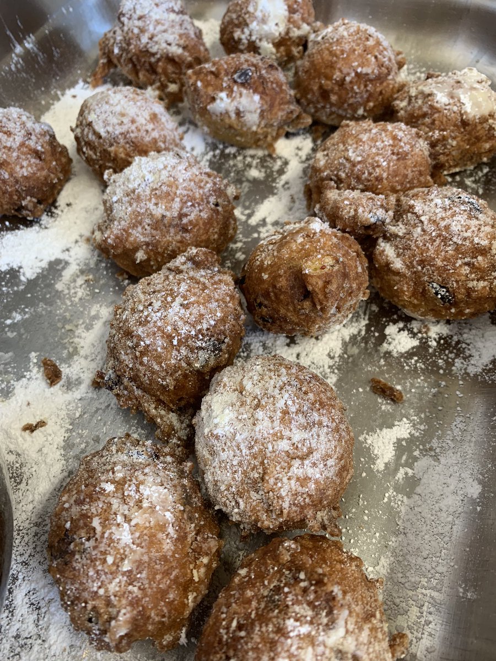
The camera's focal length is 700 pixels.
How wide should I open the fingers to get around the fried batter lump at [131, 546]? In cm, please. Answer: To grasp the fried batter lump at [131, 546], the gripper must open about 5.8 cm.
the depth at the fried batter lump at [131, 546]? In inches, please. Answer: Relative to the camera, the fried batter lump at [131, 546] sits at a depth of 9.2 in.
